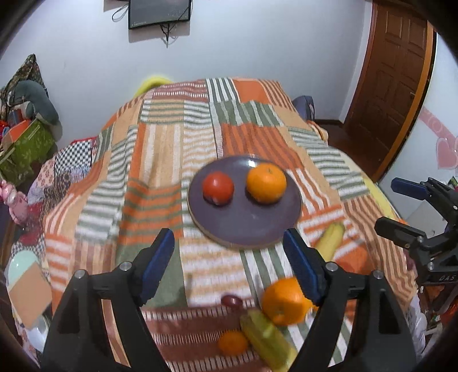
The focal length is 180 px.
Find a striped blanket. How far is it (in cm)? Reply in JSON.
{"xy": [160, 160], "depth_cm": 35.7}
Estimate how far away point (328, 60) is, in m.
1.223
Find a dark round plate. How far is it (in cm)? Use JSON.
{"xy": [246, 226], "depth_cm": 26.7}
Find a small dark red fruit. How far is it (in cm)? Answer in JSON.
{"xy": [232, 301], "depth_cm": 17.8}
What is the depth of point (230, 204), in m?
0.292
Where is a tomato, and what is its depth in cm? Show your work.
Position in the image: (218, 188)
Edges: (218, 171), (218, 205)
Apparent size = 205 - 171 = 34 px
Physical size ≈ 5.4 cm
Depth = focal length · physical size / apparent size = 180 · 5.4 / 34 = 28.6 cm
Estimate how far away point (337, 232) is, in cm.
22.5
